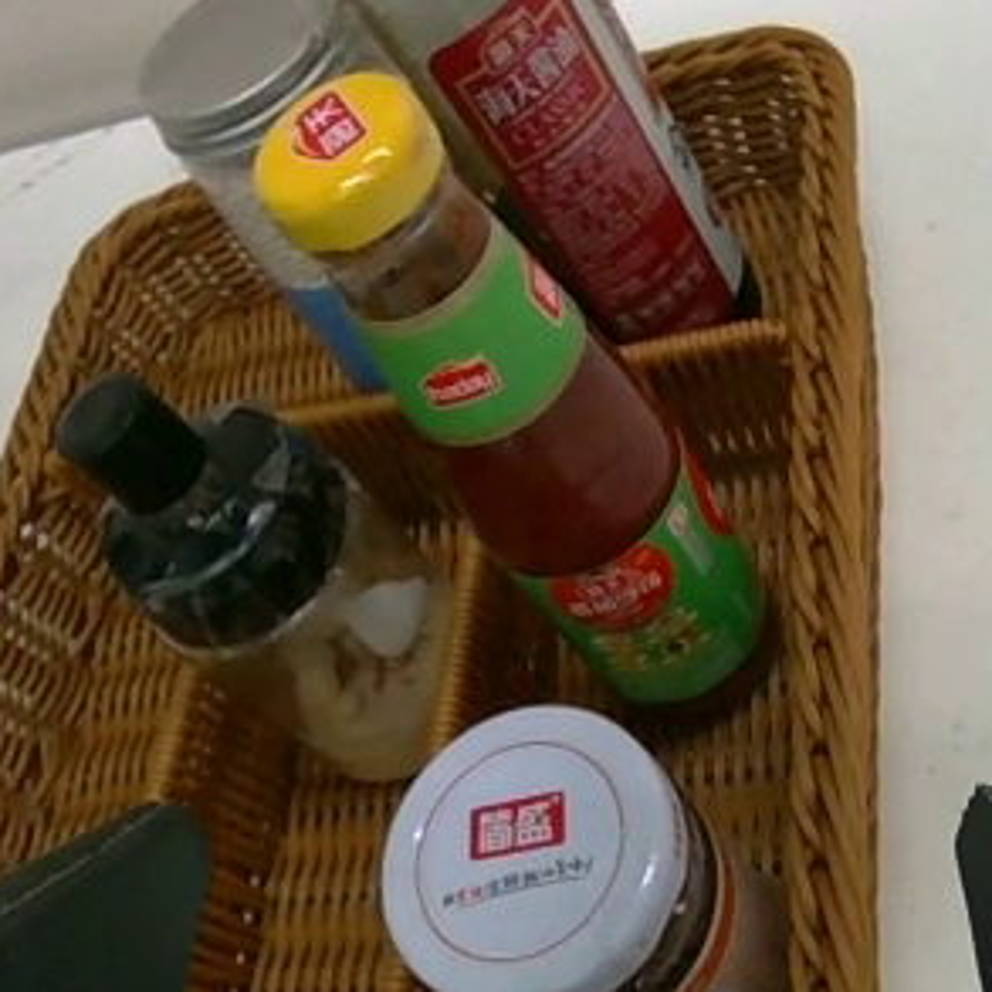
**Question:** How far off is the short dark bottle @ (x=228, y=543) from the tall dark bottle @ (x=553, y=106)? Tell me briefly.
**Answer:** Roughly 129 millimetres.

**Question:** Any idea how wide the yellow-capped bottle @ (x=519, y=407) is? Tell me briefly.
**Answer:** Probably around 38 millimetres.

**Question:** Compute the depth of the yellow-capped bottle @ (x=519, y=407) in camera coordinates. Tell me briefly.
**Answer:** Looks like 265 millimetres.

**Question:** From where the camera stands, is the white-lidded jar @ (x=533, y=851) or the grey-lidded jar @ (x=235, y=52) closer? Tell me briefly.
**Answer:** Looks like the white-lidded jar.

